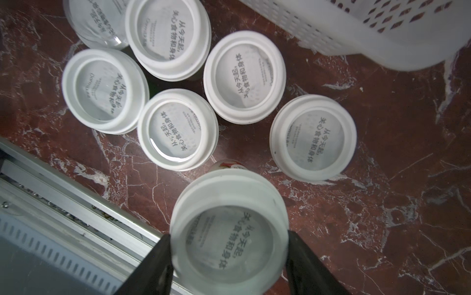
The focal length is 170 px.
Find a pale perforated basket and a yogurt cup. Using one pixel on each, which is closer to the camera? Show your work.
Pale perforated basket: at (408, 34), depth ≈ 12.1 cm
Yogurt cup: at (244, 76), depth ≈ 15.0 cm
Comparison: 12.1 < 15.0
Answer: pale perforated basket
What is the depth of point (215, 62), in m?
0.137
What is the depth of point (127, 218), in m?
0.245
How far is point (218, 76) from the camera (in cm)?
14.5
